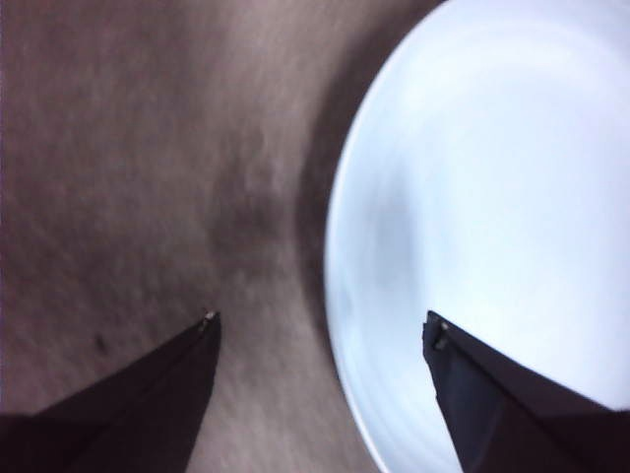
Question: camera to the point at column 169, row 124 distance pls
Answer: 13.6 cm

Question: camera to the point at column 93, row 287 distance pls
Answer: 12.6 cm

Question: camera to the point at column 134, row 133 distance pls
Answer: 13.2 cm

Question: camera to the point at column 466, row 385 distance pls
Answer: 10.2 cm

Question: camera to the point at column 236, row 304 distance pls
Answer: 14.0 cm

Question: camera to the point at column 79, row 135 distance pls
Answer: 12.7 cm

